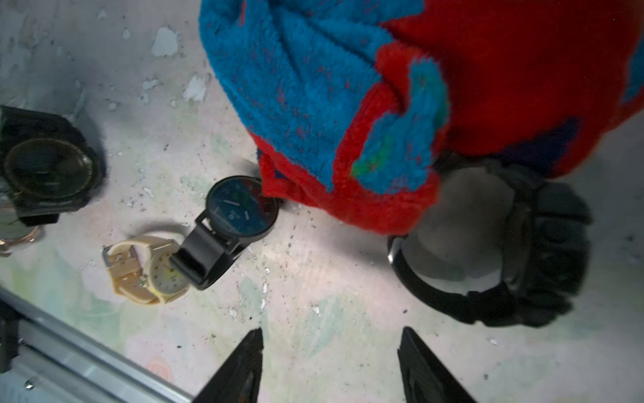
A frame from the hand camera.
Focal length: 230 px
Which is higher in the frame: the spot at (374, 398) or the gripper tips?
The gripper tips
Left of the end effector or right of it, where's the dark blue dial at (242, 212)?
Left
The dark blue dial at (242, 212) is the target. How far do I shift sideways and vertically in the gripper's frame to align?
0.05 m left; 0.03 m up
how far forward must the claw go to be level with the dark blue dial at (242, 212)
0.05 m
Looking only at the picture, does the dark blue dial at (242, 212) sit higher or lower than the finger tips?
Higher
